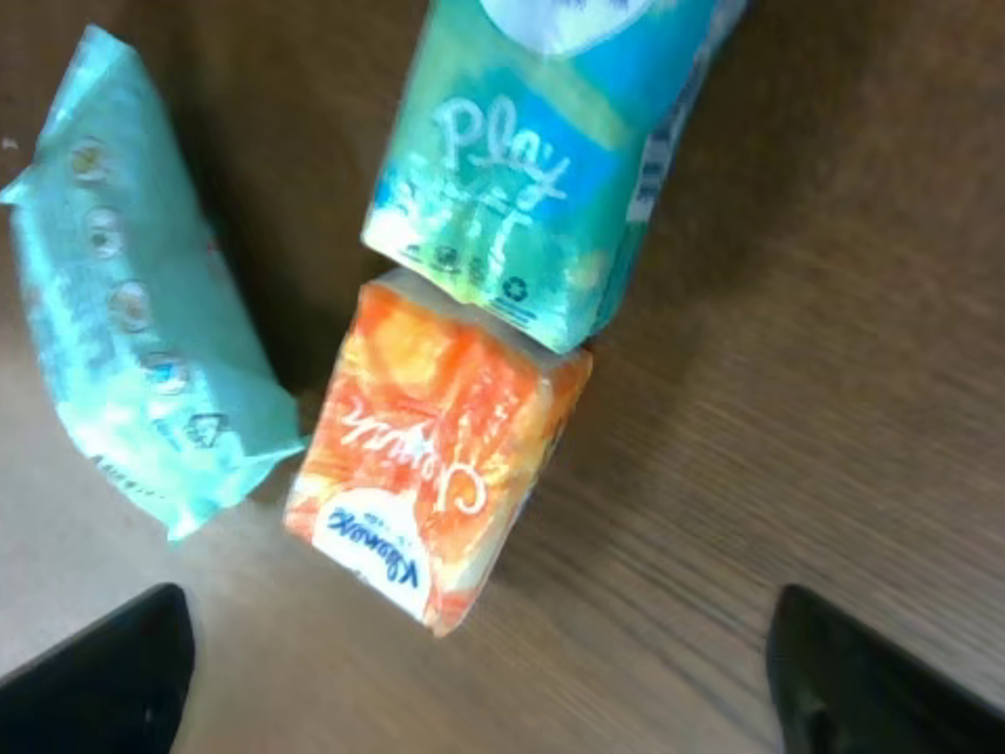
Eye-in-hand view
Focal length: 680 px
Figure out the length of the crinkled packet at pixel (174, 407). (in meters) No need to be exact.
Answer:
0.11
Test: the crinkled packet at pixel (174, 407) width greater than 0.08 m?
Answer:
No.
